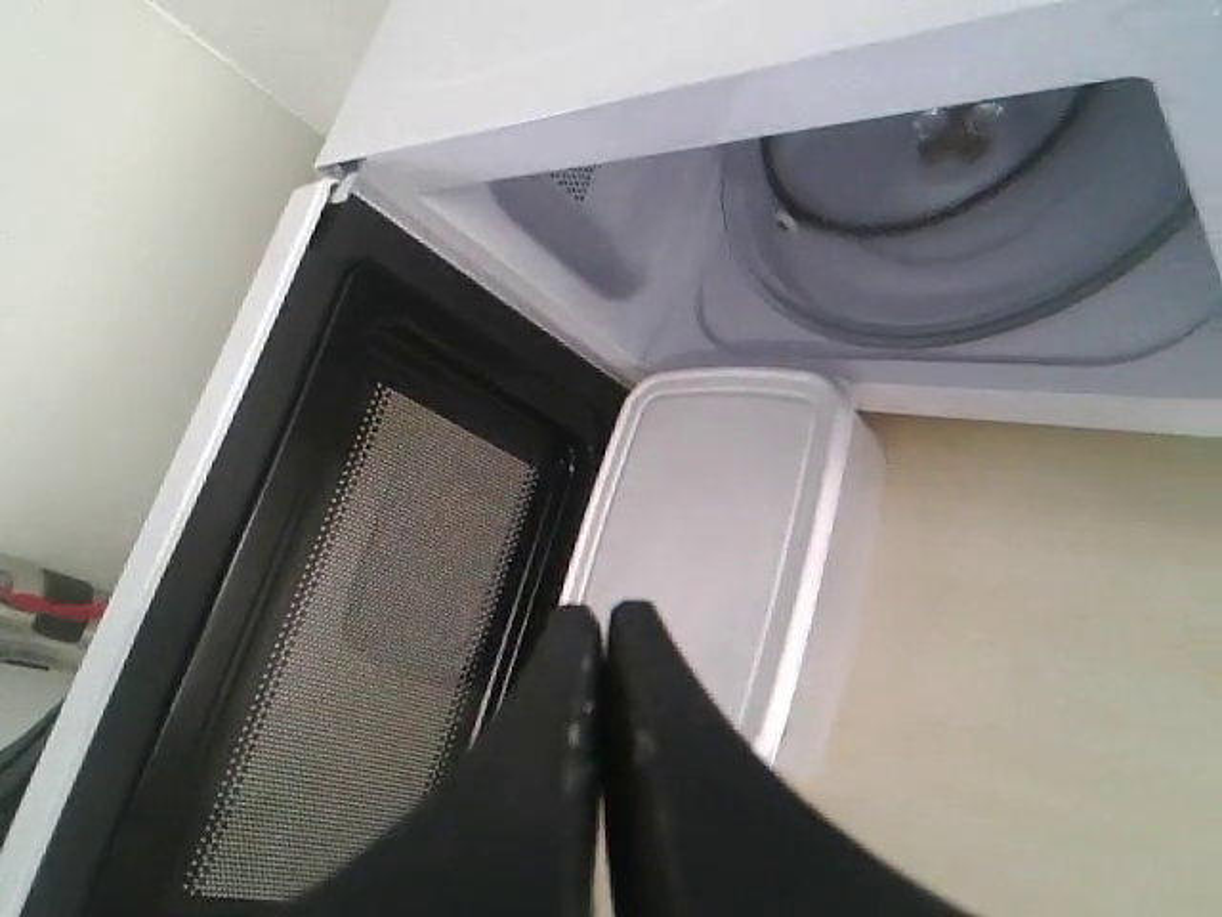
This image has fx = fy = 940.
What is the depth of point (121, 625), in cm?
35.1
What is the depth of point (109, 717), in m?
0.339
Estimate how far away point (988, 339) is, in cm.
40.9
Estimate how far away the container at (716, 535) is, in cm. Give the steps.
True size: about 14.5 cm
Opposite edges: (584, 516), (860, 593)
Size in the image = sqrt((860 - 584)^2 + (593 - 516)^2) = 287 px
Distance from the camera = focal length * true size / size in the image = 940 * 14.5 / 287 = 47.5 cm
